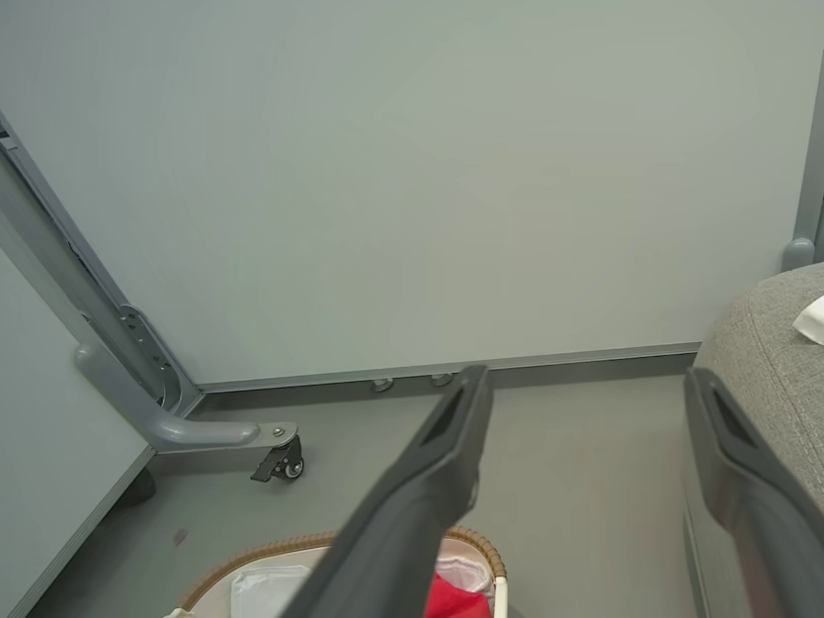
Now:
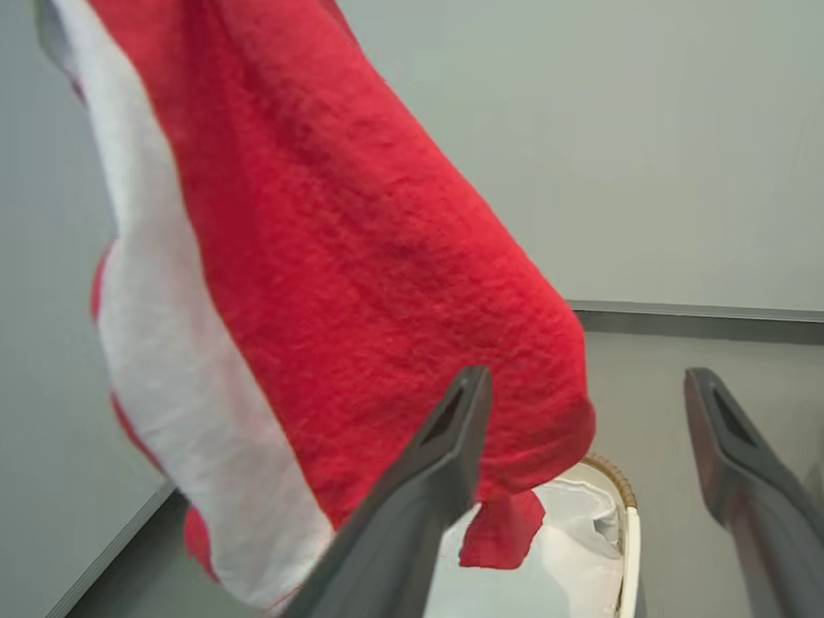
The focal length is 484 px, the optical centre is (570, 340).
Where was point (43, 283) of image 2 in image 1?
out of view
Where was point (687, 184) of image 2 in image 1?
[534, 241]
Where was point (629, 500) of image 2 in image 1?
[498, 570]
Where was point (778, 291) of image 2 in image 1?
[637, 329]
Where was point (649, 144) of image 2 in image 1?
[492, 208]
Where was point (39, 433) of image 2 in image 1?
out of view
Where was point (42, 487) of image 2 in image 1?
out of view
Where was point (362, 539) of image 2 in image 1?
on the gripper
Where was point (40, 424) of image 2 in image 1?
out of view
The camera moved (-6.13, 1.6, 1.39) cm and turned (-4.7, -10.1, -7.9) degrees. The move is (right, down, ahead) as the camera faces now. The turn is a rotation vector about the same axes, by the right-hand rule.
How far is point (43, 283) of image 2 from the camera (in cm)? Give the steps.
In image 1: out of view, so can't triangulate
Depth ~ 43.6 cm
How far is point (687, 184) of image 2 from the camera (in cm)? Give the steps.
In image 1: (534, 241)
Lens distortion: small
Without the rotation = (534, 241) rotated by (4.7, 10.1, 7.9) degrees = (637, 200)
Disparity in x = 637 - 687 = -50 px
Pixels from centre = 637 - 570 = 67 px
Depth = (focal length * move right - pixels from centre * move ahead) / disparity = (484 * (-6.13) - 67 * 1.39) / (-50) = (-2966.92 - 93.13) / (-50) = -3060.05 / (-50) = 61.2 cm
